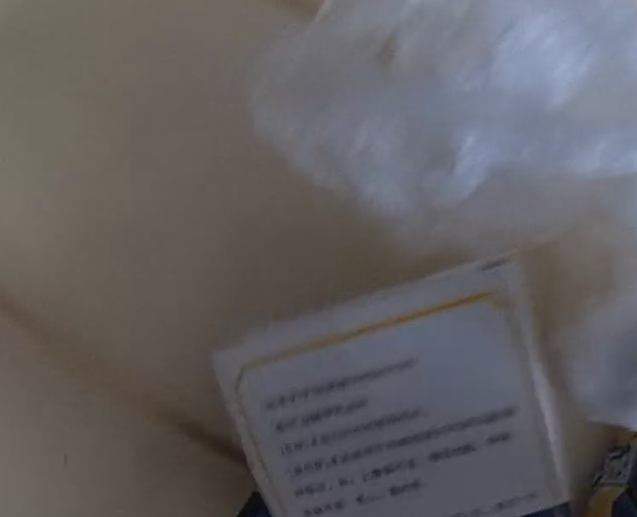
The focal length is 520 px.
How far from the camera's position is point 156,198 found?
12.1 centimetres

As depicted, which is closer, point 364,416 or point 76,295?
point 364,416

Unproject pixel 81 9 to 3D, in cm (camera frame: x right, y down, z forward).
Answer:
(-6.8, -7.0, 12.2)

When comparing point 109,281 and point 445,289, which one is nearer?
point 445,289

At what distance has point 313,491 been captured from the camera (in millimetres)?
92

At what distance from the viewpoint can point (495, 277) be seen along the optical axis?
0.08 meters

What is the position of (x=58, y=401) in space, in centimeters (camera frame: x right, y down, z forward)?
(-6.9, 3.2, 11.9)

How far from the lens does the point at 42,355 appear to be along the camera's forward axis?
0.392 feet

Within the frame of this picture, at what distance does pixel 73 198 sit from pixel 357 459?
0.301ft

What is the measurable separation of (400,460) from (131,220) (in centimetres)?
8.2

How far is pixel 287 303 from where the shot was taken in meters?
0.12

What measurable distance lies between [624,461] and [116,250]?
0.448 feet

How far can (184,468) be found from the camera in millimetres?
119

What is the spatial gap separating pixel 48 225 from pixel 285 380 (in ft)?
0.25

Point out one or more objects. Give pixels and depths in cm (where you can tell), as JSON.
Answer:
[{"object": "cream table", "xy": [24, 201], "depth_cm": 12.0}, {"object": "crumpled clear plastic bag", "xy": [519, 99]}]

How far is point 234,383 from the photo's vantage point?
94 mm

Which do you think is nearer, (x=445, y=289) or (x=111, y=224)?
(x=445, y=289)

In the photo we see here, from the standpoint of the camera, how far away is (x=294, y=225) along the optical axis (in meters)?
0.12
